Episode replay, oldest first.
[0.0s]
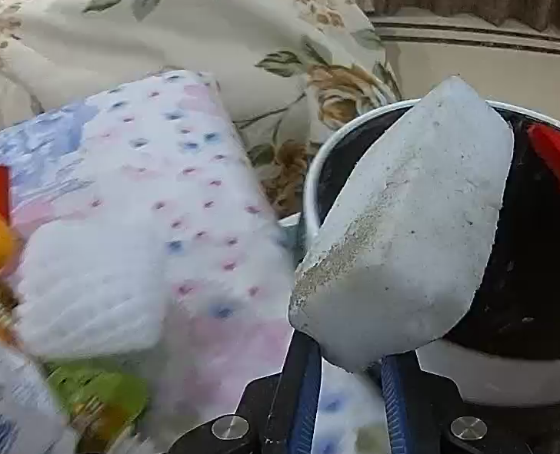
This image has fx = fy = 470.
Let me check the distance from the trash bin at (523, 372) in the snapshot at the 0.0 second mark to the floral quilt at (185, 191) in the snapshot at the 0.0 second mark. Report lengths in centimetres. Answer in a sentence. The estimated distance from the floral quilt at (185, 191) in the snapshot at the 0.0 second mark to the trash bin at (523, 372) in the snapshot at the 0.0 second mark is 21.2 centimetres.
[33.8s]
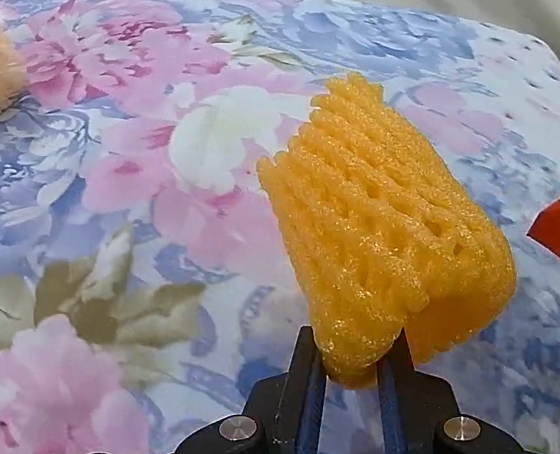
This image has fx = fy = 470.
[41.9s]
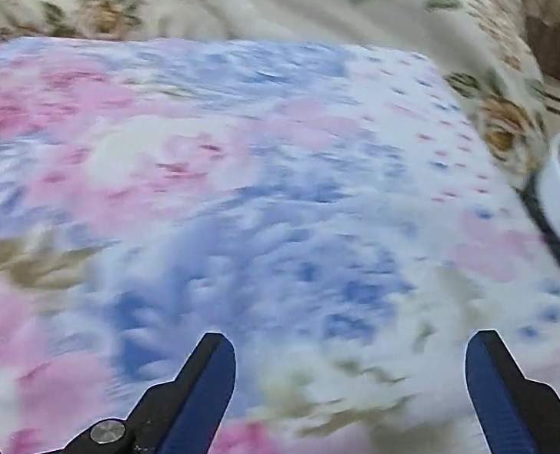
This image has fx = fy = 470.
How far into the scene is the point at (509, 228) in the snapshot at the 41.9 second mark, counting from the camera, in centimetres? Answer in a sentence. From the lens, the point at (509, 228) in the snapshot at the 41.9 second mark is about 27.2 centimetres away.
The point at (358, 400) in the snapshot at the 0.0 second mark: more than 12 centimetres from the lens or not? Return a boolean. True
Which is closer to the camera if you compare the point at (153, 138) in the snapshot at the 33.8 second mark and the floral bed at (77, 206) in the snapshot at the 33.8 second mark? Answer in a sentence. The nearer to the camera, of the point at (153, 138) in the snapshot at the 33.8 second mark and the floral bed at (77, 206) in the snapshot at the 33.8 second mark, is the floral bed at (77, 206) in the snapshot at the 33.8 second mark.
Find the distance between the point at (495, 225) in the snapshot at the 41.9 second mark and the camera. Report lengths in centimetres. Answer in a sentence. In camera coordinates, the point at (495, 225) in the snapshot at the 41.9 second mark has a depth of 27.2 centimetres.
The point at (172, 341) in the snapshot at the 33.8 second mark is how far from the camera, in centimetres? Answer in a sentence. The point at (172, 341) in the snapshot at the 33.8 second mark sits 16.3 centimetres from the camera.
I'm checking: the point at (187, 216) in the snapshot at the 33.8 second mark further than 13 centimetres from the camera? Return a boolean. True
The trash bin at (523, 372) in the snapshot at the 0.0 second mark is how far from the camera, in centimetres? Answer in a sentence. The depth of the trash bin at (523, 372) in the snapshot at the 0.0 second mark is 14.9 centimetres.
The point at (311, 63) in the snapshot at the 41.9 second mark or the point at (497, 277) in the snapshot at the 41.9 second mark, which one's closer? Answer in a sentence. Looking at the point at (497, 277) in the snapshot at the 41.9 second mark and the point at (311, 63) in the snapshot at the 41.9 second mark, the camera sits closer to the point at (497, 277) in the snapshot at the 41.9 second mark.
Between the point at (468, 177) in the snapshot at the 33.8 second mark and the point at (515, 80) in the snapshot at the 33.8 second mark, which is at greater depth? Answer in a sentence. Of the point at (468, 177) in the snapshot at the 33.8 second mark and the point at (515, 80) in the snapshot at the 33.8 second mark, the camera is farther from the point at (515, 80) in the snapshot at the 33.8 second mark.
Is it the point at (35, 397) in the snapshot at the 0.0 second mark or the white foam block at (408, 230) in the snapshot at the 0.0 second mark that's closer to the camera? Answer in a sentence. Of the point at (35, 397) in the snapshot at the 0.0 second mark and the white foam block at (408, 230) in the snapshot at the 0.0 second mark, nearest the camera position is the white foam block at (408, 230) in the snapshot at the 0.0 second mark.
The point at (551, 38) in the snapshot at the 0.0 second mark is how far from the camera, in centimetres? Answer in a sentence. Relative to the camera, the point at (551, 38) in the snapshot at the 0.0 second mark sits at a depth of 155.1 centimetres.
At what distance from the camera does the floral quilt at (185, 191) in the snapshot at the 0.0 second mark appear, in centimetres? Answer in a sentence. The distance from the camera to the floral quilt at (185, 191) in the snapshot at the 0.0 second mark is 28.6 centimetres.
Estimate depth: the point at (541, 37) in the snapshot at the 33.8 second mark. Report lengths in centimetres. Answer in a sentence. From the lens, the point at (541, 37) in the snapshot at the 33.8 second mark is about 58.6 centimetres away.
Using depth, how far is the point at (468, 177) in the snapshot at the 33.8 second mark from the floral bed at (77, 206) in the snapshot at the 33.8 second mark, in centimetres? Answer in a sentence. The direct distance between the point at (468, 177) in the snapshot at the 33.8 second mark and the floral bed at (77, 206) in the snapshot at the 33.8 second mark works out to 19.2 centimetres.
